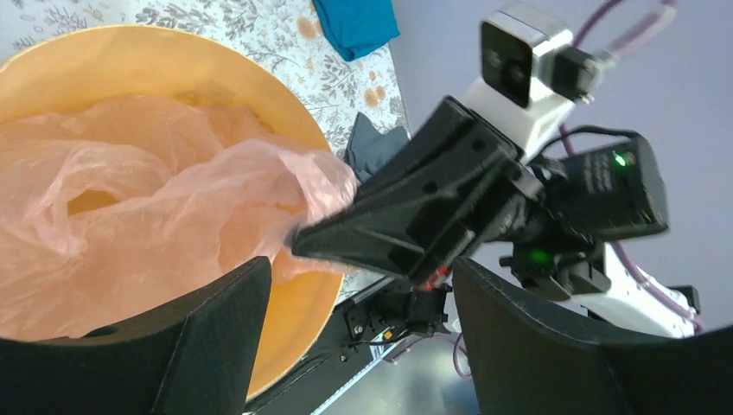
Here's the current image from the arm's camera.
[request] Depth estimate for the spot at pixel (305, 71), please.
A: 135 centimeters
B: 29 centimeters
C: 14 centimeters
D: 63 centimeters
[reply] D: 63 centimeters
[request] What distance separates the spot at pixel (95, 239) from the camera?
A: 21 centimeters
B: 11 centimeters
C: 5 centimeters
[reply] A: 21 centimeters
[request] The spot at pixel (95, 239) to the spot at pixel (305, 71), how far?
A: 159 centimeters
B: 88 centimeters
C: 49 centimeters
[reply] C: 49 centimeters
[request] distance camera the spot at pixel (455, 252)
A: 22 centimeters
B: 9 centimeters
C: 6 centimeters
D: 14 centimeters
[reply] A: 22 centimeters
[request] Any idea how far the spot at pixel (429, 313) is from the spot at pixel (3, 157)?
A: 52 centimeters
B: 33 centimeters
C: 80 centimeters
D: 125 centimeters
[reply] A: 52 centimeters
